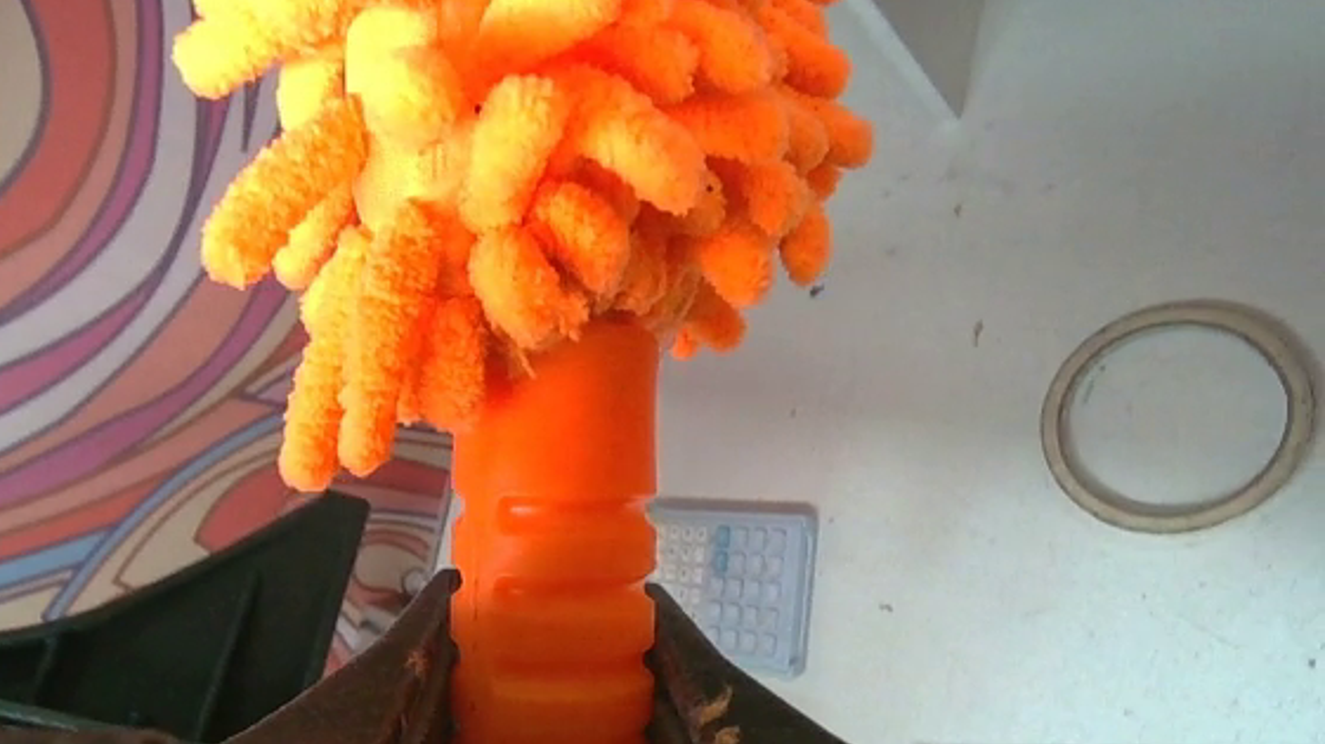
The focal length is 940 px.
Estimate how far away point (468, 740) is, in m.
0.10
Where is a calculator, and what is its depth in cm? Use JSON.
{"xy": [735, 560], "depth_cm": 48.1}
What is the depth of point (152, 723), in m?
0.23
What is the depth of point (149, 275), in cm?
53.7
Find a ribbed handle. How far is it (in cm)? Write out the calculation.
Pixel: (556, 549)
Edges: (457, 684), (651, 686)
Size in the image = sqrt((651 - 457)^2 + (686 - 684)^2) = 194 px
True size ≈ 2.2 cm
Distance = focal length * true size / size in the image = 940 * 2.2 / 194 = 10.7 cm
